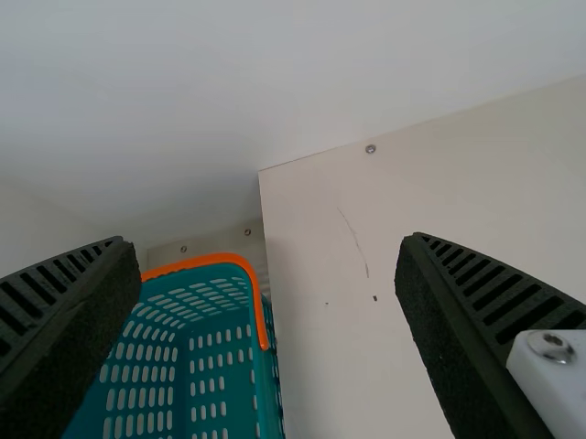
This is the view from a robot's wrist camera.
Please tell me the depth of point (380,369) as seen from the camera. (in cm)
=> 39.2 cm
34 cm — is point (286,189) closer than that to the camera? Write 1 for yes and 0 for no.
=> 0
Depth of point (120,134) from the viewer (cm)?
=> 45.0 cm
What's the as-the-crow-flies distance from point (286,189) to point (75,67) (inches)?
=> 11.5 in
